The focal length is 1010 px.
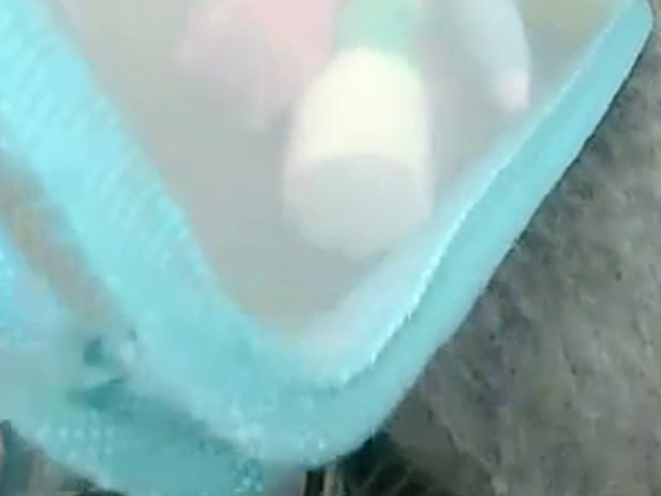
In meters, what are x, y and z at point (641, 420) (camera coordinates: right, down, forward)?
(0.071, 0.039, 0.228)

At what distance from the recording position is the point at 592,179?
243 mm

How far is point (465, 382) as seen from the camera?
220mm

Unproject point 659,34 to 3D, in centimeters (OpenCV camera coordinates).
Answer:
(8.4, -5.4, 26.0)

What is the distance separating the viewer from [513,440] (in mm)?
219

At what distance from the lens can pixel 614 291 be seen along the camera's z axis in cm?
23.6

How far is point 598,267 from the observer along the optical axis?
0.236m

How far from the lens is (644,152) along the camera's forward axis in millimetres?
249

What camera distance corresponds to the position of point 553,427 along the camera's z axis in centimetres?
22.3

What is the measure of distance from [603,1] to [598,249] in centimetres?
6.0

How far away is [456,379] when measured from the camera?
22.0cm

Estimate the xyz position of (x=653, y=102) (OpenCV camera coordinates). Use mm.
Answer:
(81, -36, 254)

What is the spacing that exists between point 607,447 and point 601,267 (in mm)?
42

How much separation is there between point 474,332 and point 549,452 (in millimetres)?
31

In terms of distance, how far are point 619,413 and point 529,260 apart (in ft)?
0.132

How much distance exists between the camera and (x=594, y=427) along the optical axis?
8.87 inches

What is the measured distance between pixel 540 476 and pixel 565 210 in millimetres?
63
